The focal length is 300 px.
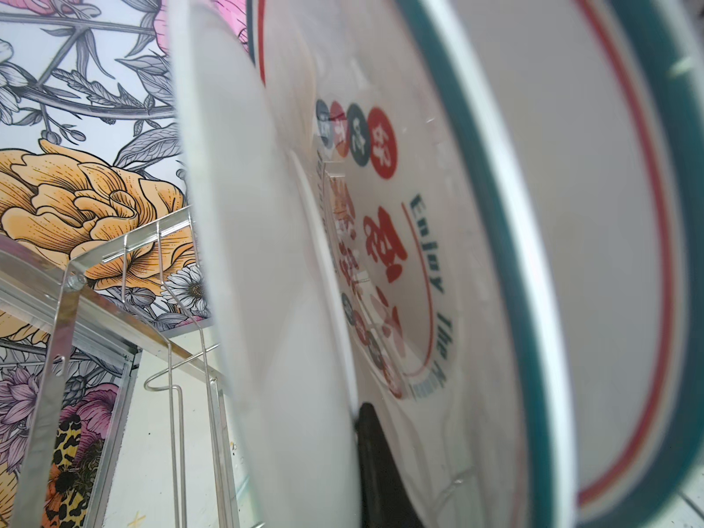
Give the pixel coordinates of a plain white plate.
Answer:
(265, 274)

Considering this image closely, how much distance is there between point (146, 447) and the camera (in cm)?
44.7

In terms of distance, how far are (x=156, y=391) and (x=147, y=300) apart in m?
0.143

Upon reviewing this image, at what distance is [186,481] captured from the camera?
41.3cm

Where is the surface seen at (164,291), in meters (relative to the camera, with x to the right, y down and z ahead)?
(-0.324, 0.044, 0.511)

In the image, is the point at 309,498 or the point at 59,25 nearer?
the point at 309,498

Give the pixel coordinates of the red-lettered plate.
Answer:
[430,237]

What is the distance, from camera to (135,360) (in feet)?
1.810

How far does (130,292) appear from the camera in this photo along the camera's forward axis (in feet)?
1.619

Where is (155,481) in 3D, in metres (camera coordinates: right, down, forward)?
(-0.273, 0.282, 0.419)

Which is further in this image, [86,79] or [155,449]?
[155,449]

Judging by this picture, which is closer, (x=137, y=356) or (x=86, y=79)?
(x=86, y=79)

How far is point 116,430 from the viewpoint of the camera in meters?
0.492

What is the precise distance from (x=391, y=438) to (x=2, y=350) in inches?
22.29

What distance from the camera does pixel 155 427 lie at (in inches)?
18.20

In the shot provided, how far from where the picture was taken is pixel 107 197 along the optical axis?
36.9cm

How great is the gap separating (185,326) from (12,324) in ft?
0.733

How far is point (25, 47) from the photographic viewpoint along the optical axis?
0.836ft

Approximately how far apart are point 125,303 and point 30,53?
359 millimetres
